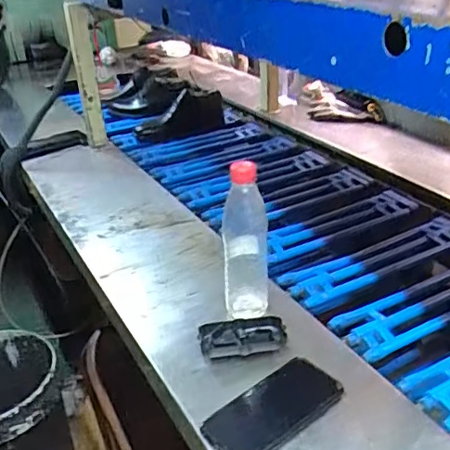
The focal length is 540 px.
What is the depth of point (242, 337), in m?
0.691
